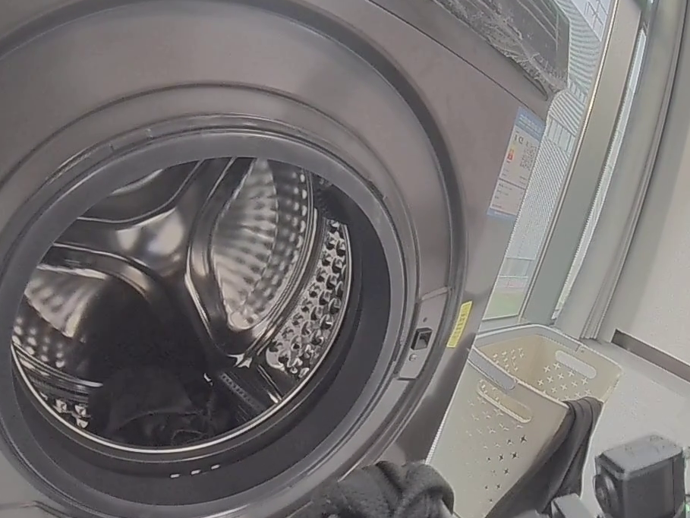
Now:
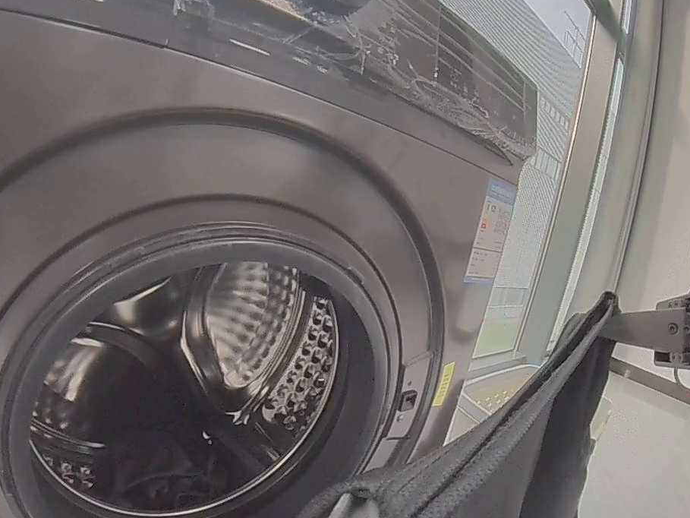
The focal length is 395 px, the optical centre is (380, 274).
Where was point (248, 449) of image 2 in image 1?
[250, 391]
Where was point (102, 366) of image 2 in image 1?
[103, 301]
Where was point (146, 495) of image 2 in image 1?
[142, 432]
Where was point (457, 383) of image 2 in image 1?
[469, 334]
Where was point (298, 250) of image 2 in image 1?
[318, 152]
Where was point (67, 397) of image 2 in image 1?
[65, 334]
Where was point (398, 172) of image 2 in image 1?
[428, 83]
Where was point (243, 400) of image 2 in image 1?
[246, 343]
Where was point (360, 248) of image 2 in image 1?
[383, 162]
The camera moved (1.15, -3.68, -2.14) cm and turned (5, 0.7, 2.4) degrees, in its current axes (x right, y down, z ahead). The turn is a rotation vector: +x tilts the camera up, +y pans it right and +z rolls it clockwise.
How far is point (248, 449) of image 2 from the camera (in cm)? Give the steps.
Match in image 1: (250, 391)
Lens distortion: too large to triangulate
Estimated depth ≈ 52.0 cm
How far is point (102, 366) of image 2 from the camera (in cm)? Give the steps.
Match in image 1: (103, 301)
Lens distortion: too large to triangulate
Estimated depth ≈ 45.9 cm
